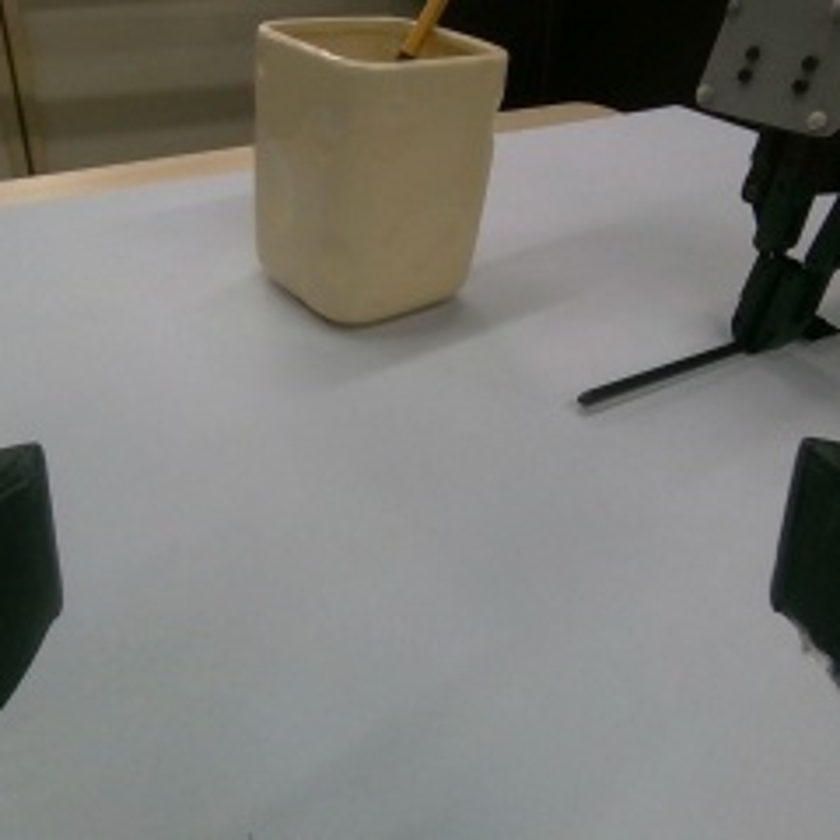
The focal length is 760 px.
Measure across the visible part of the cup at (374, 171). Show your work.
Physical size ≈ 9.7 cm
Opposite edges: (257, 171), (488, 171)
Size in the image = 488 − 257 = 231 px
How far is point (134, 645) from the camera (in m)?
0.20
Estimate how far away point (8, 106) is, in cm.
134.4
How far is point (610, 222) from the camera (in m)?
0.46
